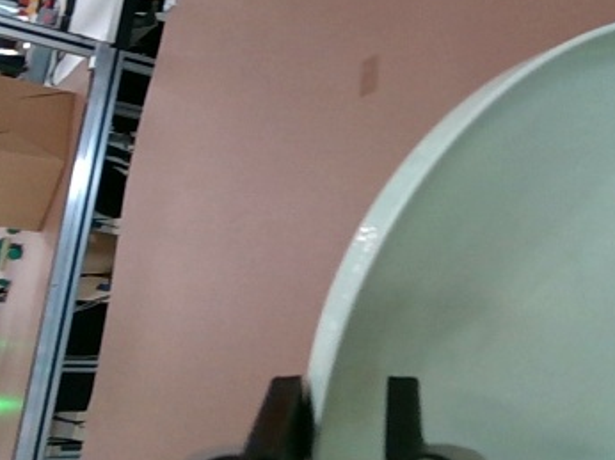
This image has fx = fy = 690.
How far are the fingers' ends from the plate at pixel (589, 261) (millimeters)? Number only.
80
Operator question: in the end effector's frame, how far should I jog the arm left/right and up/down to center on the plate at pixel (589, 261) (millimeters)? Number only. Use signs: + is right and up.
[67, 29]
